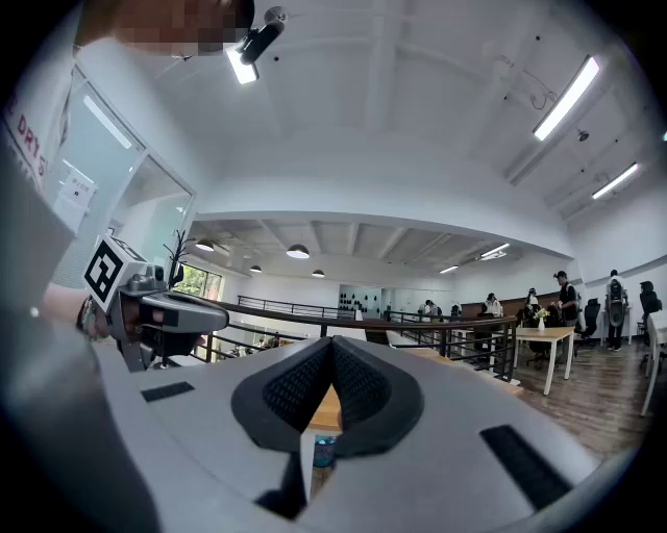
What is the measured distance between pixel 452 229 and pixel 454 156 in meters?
1.477

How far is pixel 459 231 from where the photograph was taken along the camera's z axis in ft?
5.654

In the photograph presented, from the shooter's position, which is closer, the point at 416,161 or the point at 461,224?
the point at 461,224

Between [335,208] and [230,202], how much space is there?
4.808 ft

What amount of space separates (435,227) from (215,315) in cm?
216.5

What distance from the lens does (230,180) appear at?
2014mm

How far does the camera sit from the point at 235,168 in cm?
204.8

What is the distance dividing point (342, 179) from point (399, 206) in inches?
31.14

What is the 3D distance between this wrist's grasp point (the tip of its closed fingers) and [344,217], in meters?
1.804

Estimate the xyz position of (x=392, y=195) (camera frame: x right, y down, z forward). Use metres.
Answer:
(0.713, -0.836, 1.784)

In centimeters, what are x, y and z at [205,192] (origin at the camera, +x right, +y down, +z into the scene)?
(-199.8, -111.4, 194.2)

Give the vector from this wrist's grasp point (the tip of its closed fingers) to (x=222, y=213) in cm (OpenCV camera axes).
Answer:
(-154.3, -74.2, 177.5)

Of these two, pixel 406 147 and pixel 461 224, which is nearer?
pixel 461 224

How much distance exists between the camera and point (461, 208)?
5.637 feet

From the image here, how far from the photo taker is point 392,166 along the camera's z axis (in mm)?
1917

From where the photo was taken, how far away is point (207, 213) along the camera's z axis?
73.65 inches

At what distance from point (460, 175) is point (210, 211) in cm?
378.8

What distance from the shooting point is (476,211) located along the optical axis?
67.07 inches

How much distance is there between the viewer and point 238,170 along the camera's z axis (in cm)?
203.5

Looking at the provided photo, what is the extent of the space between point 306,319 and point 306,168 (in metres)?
1.909

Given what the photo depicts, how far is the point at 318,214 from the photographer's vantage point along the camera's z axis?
5.926 ft

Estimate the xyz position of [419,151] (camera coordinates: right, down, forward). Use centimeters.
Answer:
(132.0, -173.4, 197.0)

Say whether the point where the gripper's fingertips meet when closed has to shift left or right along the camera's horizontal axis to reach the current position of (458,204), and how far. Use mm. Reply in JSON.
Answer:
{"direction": "right", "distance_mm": 1675}
